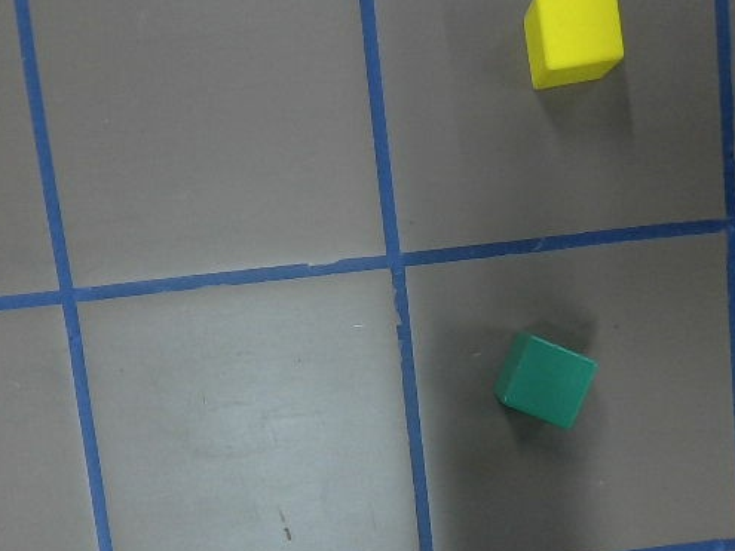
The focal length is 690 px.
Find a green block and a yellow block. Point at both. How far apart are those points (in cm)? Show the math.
Green block: at (545, 380), depth ≈ 44.9 cm
Yellow block: at (572, 24), depth ≈ 42.8 cm
Difference in the image plane ≈ 22.3 cm
Depth difference = 44.9 - 42.8 = 2.1 cm
Distance = √(difference in the image plane² + depth difference²) = √(22.3² + 2.1²) = 22.4 cm
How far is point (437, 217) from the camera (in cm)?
48.9
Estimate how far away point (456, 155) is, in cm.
48.4
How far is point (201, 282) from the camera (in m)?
0.495
